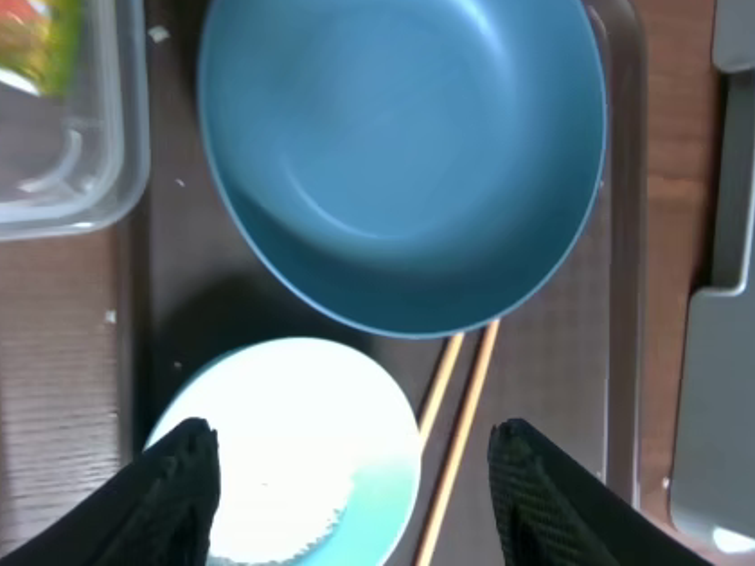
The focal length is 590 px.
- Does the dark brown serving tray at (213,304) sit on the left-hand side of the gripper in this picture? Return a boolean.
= True
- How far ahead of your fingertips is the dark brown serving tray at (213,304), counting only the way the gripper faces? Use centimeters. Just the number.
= 16
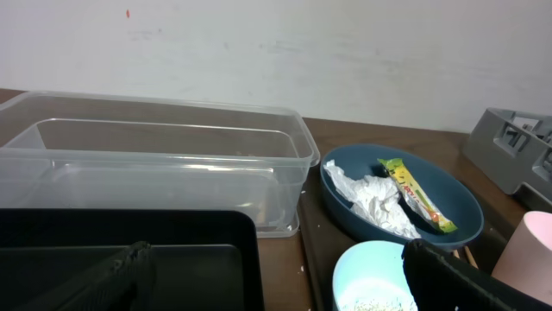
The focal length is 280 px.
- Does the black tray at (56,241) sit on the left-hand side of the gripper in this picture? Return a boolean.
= True
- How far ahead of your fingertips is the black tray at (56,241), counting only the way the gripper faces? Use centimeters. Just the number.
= 13
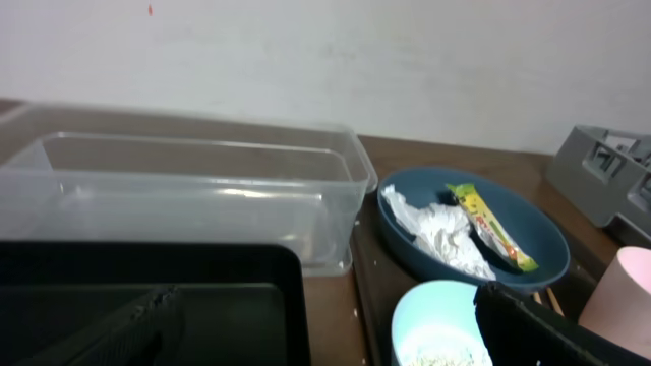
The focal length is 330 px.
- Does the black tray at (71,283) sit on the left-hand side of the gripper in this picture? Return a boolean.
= True
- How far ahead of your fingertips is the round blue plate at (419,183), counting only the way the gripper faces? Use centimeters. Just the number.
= 32
